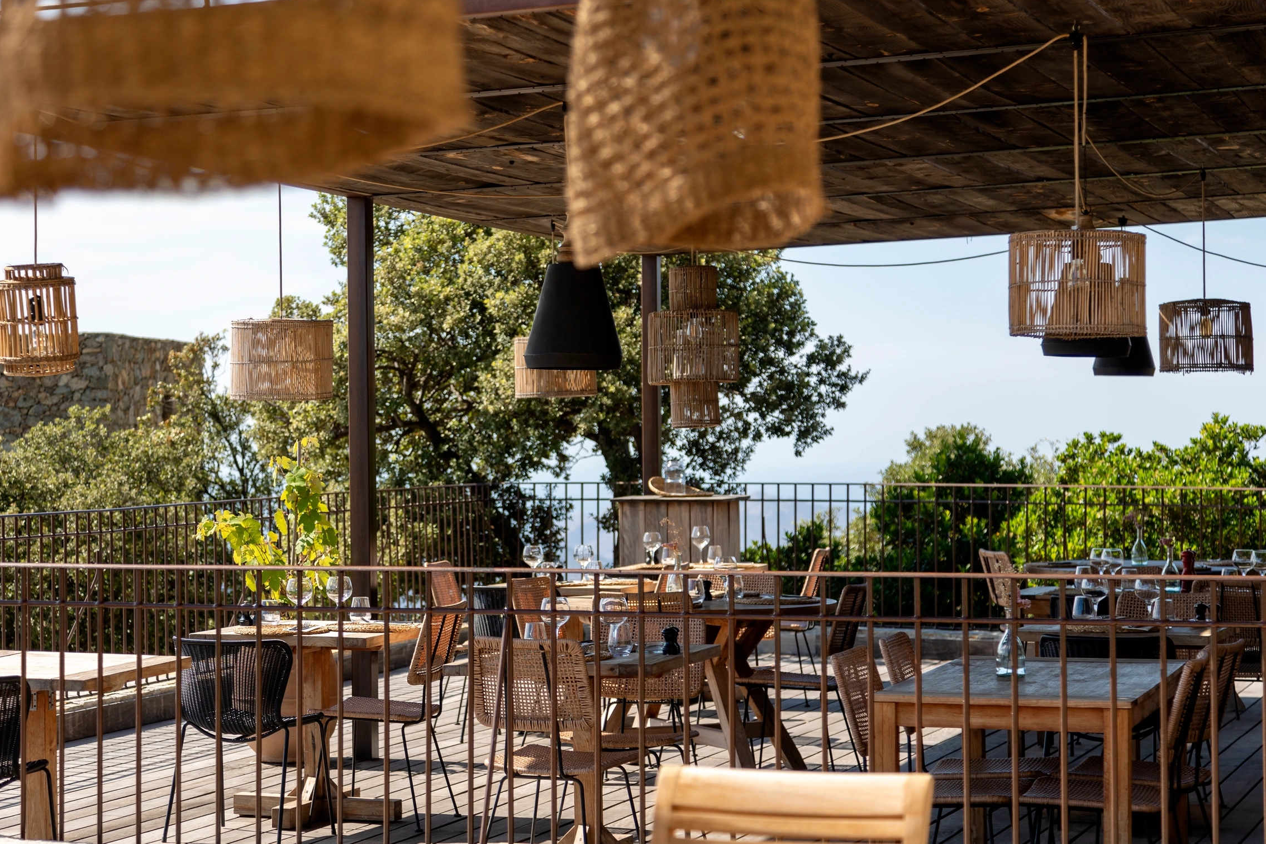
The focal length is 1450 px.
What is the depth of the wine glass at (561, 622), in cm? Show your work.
Edges: (559, 596), (559, 638)
True span: about 14.1 cm
Apparent span = 638 - 596 = 42 px
Distance from the camera = focal length * true span / apparent span = 1450 * 14.1 / 42 = 486.8 cm
